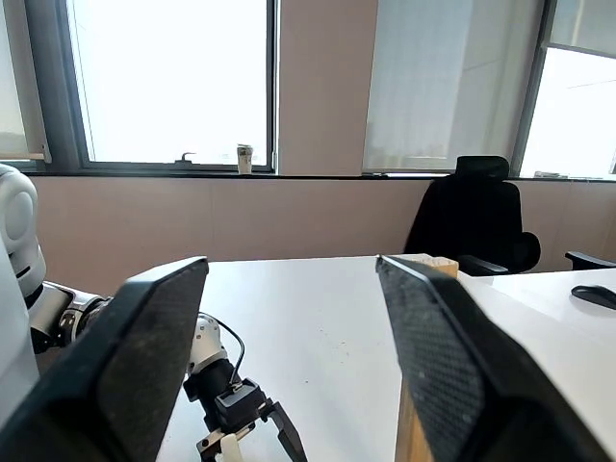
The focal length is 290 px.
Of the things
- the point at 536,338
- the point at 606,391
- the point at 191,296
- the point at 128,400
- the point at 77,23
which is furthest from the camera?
the point at 77,23

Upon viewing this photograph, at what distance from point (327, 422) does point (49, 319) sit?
1.116 feet

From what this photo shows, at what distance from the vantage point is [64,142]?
125.2 cm

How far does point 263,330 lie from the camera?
1.697 feet

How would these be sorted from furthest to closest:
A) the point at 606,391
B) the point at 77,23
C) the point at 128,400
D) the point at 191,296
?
1. the point at 77,23
2. the point at 606,391
3. the point at 191,296
4. the point at 128,400

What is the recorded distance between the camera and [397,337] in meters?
0.087

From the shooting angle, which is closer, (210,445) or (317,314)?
(210,445)

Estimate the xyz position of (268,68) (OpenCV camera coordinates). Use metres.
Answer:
(-0.164, -0.827, 1.357)

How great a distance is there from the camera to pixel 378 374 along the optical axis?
406mm

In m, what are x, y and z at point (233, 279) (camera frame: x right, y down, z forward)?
(-0.175, 0.080, 0.728)

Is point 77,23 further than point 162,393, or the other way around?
point 77,23

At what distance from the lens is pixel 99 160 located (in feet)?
4.434

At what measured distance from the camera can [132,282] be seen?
0.073 metres

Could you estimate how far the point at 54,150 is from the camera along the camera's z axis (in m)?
1.254

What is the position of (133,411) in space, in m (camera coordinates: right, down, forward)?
(-0.036, 0.035, 0.062)

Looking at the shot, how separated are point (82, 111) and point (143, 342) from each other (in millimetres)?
1622

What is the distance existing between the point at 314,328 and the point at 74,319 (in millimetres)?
340

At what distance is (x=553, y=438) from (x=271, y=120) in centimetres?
153.5

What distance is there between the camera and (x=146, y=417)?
6.7 centimetres

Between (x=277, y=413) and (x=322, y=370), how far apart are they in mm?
141

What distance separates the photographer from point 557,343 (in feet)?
1.469

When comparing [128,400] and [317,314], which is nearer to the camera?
[128,400]

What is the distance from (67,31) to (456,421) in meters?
1.740
